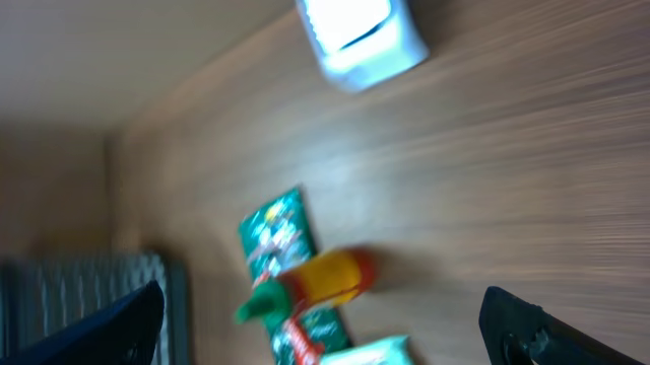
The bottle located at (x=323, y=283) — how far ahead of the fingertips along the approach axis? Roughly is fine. Roughly 7 in
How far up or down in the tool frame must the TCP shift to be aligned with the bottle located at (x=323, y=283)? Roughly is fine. 6 in down
